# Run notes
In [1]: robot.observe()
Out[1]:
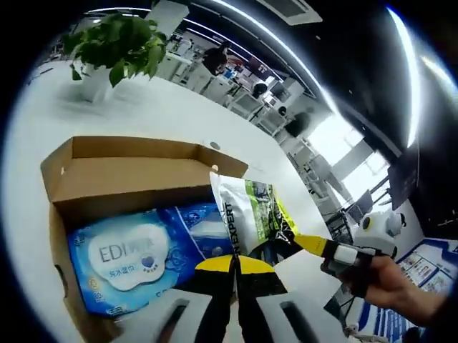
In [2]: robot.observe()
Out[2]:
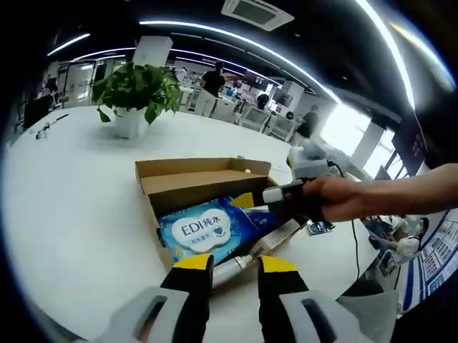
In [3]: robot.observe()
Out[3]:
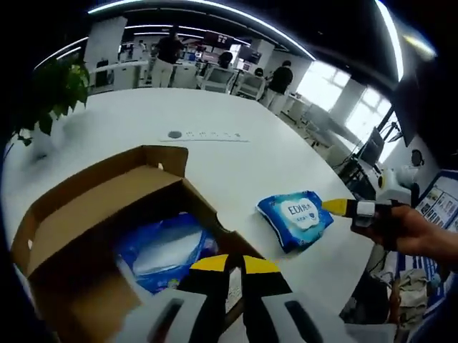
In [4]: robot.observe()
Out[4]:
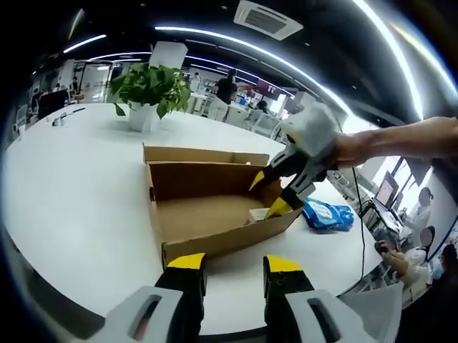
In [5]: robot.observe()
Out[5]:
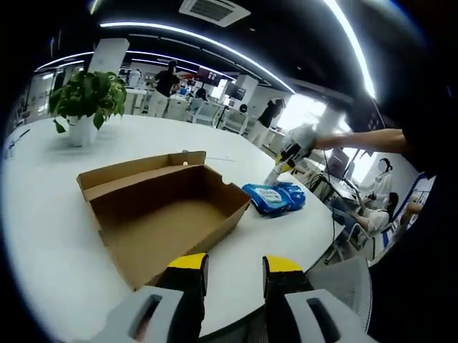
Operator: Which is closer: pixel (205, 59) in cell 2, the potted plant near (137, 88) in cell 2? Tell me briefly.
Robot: The potted plant near (137, 88) in cell 2.
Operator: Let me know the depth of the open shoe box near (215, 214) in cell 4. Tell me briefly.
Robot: 31.1 cm or so.
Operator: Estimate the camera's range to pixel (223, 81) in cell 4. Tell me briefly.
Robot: Depth: 215.5 cm.
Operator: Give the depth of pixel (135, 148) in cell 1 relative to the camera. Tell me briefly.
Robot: I'd estimate 23.7 cm.
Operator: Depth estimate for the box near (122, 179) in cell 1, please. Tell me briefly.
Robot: Depth: 15.1 cm.
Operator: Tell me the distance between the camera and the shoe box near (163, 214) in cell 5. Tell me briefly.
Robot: It's about 30.1 cm away.
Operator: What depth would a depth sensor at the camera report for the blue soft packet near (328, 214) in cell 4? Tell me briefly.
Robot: The depth is 41.8 cm.
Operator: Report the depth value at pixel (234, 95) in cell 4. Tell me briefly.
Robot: Estimated at 243.4 cm.
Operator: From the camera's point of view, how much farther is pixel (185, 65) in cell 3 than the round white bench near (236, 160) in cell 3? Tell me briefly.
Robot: Pixel (185, 65) in cell 3 sits 153.0 cm further back.
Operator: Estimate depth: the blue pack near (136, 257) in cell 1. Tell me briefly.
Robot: Close to 13.4 cm.
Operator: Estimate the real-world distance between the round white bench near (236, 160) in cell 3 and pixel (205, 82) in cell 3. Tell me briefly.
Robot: Estimated: 218.4 cm.
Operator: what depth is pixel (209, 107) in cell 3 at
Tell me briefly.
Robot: It's roughly 62.2 cm from the lens.
